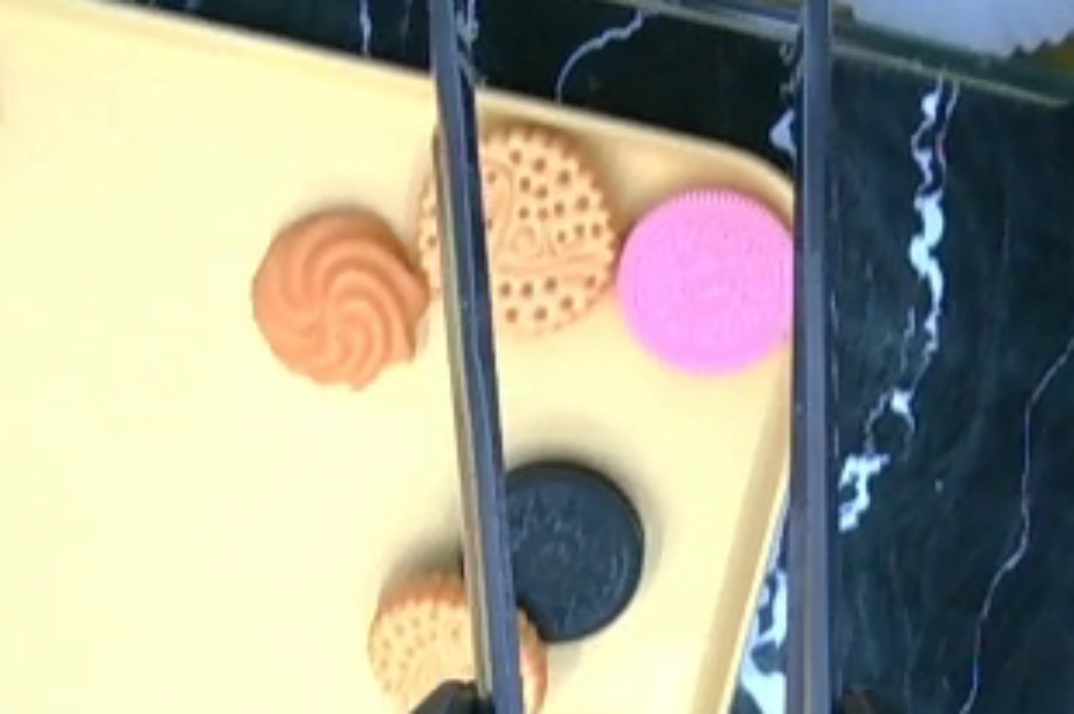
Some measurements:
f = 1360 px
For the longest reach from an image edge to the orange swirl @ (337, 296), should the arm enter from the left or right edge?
right
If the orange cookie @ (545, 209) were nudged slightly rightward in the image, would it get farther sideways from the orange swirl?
yes
